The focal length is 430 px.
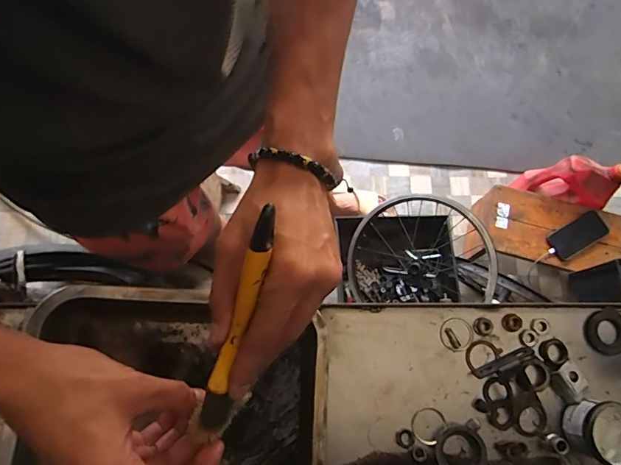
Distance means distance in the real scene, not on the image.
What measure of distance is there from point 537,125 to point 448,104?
34.7cm

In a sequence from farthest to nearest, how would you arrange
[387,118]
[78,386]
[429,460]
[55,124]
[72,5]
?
[387,118] > [429,460] > [55,124] > [78,386] > [72,5]

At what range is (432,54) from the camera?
155.0cm

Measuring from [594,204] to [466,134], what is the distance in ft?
1.576

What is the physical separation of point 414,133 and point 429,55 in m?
0.335

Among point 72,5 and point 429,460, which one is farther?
point 429,460

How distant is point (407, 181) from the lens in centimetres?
145.8

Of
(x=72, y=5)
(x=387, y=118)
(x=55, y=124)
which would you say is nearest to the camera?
(x=72, y=5)

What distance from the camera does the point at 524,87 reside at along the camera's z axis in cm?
154.7

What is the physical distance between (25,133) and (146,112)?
85mm

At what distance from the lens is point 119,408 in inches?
11.15

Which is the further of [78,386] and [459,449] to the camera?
[459,449]

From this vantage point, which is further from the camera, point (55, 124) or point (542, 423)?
point (542, 423)

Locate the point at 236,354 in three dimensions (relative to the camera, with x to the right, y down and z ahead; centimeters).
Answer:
(-4.8, 8.1, 28.7)

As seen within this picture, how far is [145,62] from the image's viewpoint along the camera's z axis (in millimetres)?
308

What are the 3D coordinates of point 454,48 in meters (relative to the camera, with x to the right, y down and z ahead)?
(0.541, -0.686, 1.562)

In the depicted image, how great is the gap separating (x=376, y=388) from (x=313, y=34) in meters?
0.326

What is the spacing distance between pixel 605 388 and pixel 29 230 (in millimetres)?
1562

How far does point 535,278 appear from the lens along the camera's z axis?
52.72 inches

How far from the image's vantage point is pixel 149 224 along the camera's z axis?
0.532m

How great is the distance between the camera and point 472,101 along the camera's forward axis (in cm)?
152.6

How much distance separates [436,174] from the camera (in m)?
1.450

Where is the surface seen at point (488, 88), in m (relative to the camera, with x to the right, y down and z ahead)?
(0.659, -0.533, 1.542)
